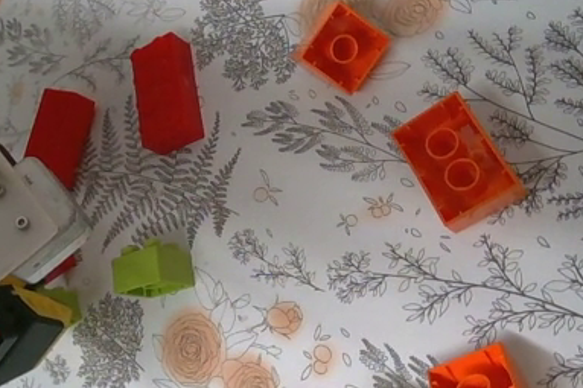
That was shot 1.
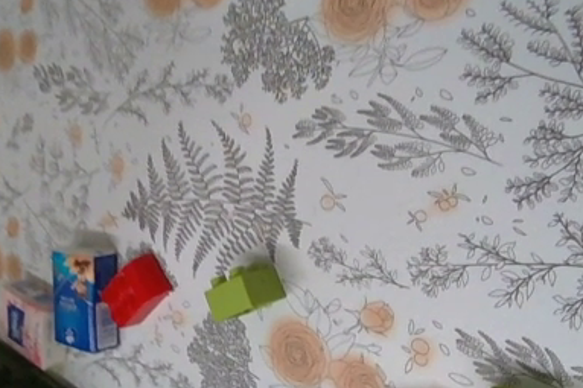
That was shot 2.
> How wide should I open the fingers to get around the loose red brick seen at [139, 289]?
35 mm
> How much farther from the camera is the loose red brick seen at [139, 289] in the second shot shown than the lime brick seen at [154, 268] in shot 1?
107 mm
